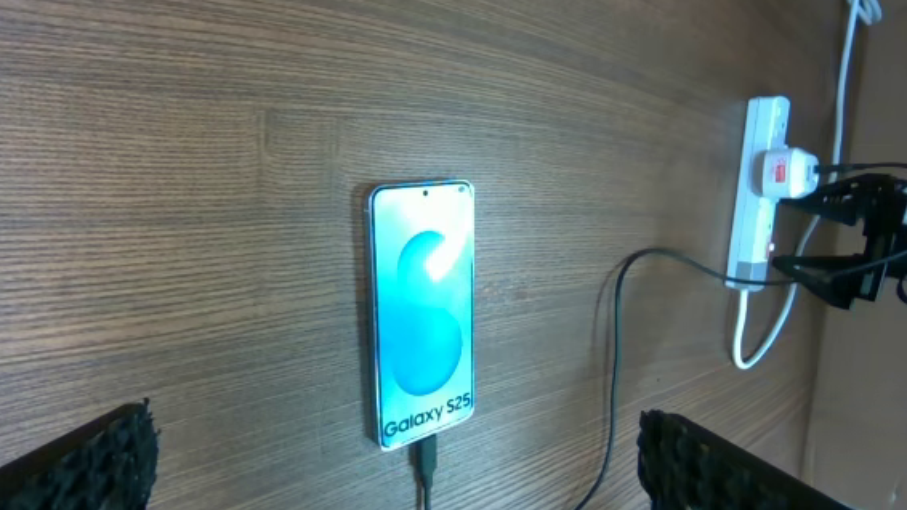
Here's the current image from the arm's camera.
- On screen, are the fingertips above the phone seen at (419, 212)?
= no
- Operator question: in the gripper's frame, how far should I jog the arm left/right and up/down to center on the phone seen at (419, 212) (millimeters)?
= right 6 and down 31
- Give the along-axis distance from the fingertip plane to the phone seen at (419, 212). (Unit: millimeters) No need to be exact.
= 186
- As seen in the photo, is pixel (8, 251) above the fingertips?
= yes
